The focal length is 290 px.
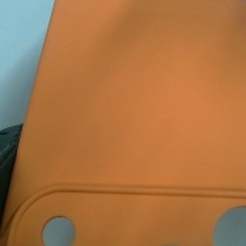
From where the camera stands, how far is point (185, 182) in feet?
0.25

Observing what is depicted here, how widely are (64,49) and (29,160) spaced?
40mm

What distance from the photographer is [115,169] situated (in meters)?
0.08

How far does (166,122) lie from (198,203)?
0.02 meters

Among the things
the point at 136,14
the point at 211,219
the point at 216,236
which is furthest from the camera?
the point at 216,236

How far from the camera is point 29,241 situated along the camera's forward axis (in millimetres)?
69

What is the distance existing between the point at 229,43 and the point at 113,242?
2.95 inches

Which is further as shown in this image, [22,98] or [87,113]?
[22,98]

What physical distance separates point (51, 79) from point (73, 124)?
18mm

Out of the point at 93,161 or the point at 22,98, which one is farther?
the point at 22,98

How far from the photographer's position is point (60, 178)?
7.6cm

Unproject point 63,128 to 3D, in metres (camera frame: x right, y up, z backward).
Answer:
(-0.017, -0.002, -0.082)

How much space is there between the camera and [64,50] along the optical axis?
9.6cm

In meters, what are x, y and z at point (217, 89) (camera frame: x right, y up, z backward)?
(0.030, 0.011, -0.090)

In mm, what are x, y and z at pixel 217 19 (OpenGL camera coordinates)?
(36, 40, -108)

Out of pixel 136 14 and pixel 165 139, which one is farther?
pixel 136 14

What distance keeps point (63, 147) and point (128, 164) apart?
1.9 centimetres

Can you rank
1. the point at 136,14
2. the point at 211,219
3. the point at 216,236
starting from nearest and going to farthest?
the point at 211,219
the point at 136,14
the point at 216,236

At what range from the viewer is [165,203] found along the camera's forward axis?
2.85 inches

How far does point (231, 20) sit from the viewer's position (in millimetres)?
108

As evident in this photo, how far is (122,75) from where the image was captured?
9.1cm

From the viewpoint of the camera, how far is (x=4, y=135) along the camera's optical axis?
3.42 inches
